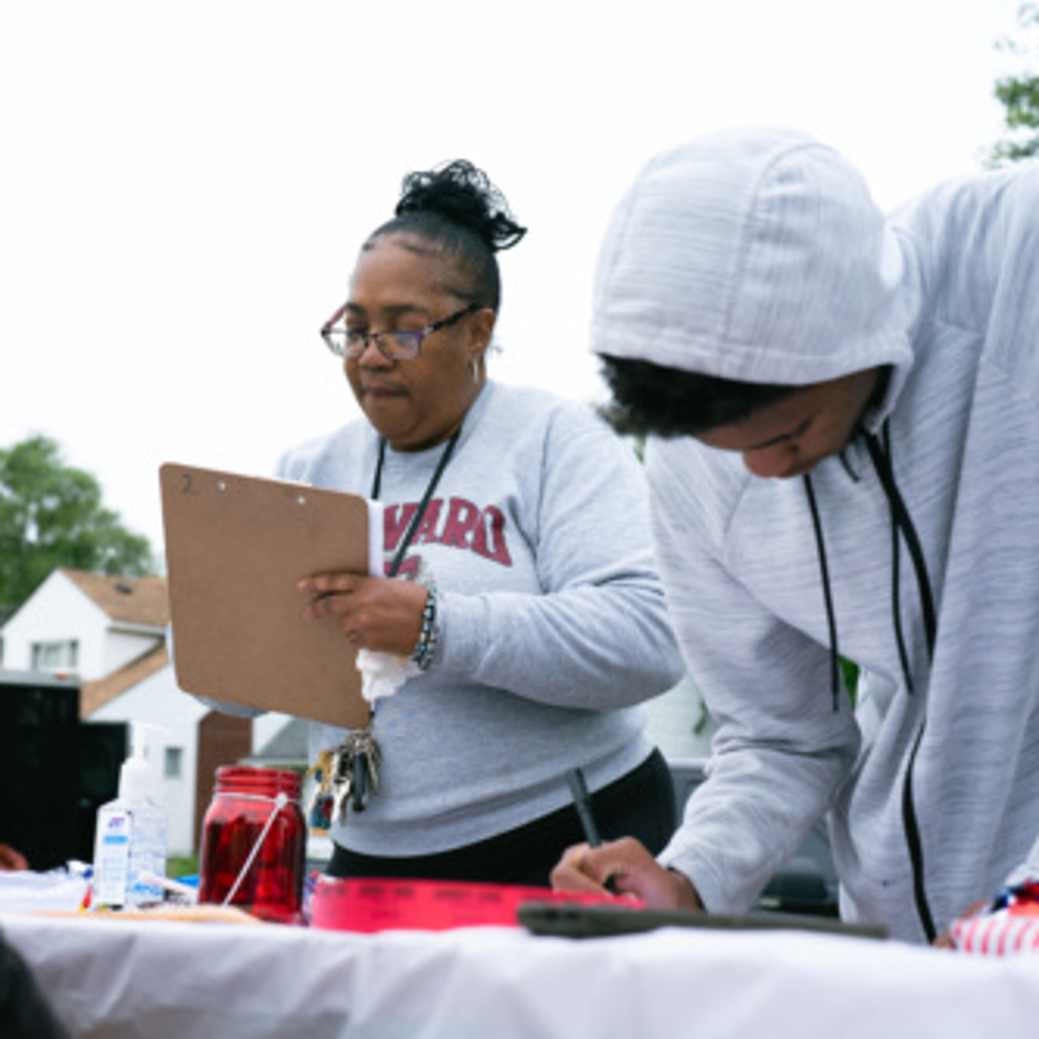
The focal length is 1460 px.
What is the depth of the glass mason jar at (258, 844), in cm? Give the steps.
Edge pixels: (253, 766), (254, 917)
True size ≈ 17.4 cm
Size in pixels = sqrt((254 - 253)^2 + (917 - 766)^2) = 151 px
Distance = focal length * true size / size in pixels = 1460 * 17.4 / 151 = 168.2 cm
